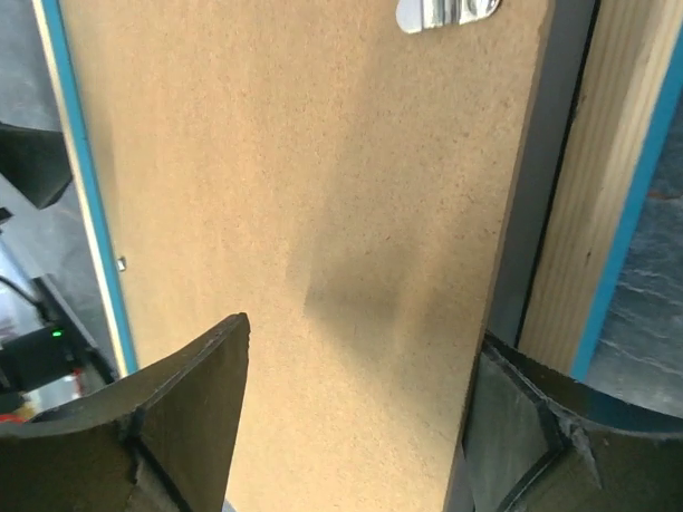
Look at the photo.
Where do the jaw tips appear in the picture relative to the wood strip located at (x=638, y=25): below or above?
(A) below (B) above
A
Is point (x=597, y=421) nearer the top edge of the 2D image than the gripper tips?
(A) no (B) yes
A
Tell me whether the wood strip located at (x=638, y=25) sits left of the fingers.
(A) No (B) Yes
A
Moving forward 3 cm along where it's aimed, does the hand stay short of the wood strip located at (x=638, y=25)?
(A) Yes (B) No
B
